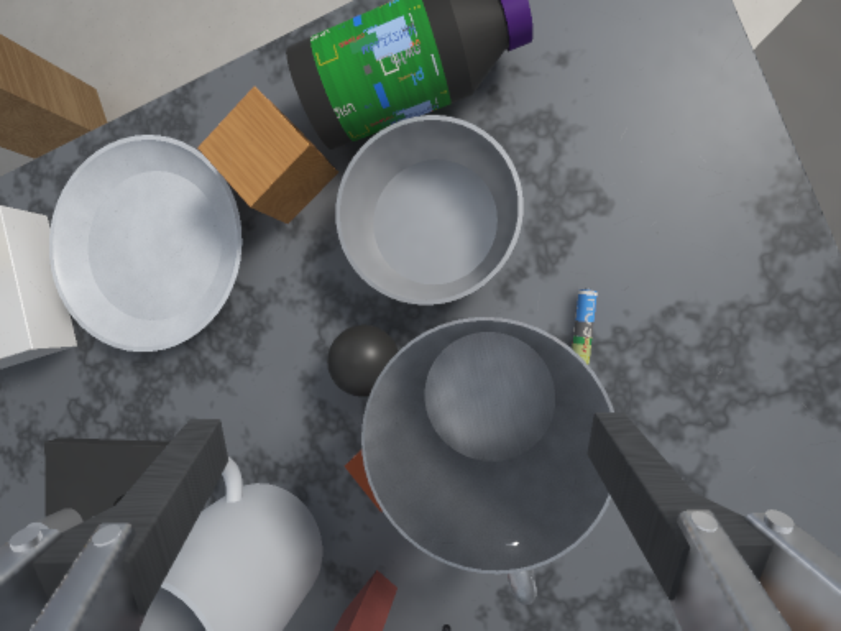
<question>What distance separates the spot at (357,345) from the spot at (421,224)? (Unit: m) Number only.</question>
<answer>0.091</answer>
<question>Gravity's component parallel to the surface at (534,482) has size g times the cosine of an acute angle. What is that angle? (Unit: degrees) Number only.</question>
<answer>5</answer>
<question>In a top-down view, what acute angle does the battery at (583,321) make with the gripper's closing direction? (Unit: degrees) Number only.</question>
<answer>83</answer>
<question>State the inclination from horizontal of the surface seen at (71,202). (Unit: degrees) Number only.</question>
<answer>32</answer>
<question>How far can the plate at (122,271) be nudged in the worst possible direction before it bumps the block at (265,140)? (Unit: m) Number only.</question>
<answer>0.008</answer>
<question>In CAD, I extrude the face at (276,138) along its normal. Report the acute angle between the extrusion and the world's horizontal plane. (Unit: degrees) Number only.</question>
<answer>90</answer>
